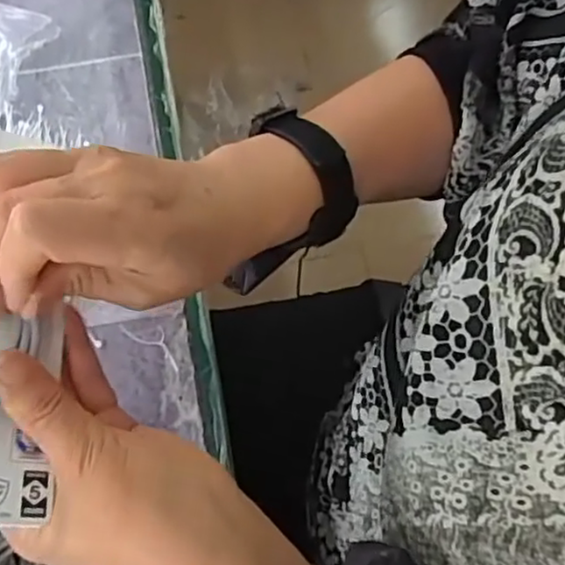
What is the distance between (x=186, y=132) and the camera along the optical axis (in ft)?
4.218

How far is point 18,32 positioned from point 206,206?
30.7cm

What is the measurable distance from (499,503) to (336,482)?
0.711ft

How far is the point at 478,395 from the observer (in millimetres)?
281

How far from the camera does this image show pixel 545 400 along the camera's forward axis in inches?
10.31

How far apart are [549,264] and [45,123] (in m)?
0.361

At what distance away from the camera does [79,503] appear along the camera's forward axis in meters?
0.249

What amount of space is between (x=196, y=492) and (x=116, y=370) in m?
0.180

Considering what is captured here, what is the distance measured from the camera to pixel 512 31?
35.9 cm

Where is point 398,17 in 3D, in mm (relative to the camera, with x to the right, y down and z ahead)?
(255, -620, 1537)

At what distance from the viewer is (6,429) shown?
0.254m

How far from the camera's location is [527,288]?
269mm

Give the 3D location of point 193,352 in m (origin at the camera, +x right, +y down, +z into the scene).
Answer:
(-0.061, 0.044, 0.428)

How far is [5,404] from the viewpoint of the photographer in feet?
0.808

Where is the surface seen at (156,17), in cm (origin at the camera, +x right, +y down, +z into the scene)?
(-10.5, -21.6, 51.1)

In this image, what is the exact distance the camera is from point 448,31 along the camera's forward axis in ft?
1.262

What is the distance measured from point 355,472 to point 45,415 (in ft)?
0.697
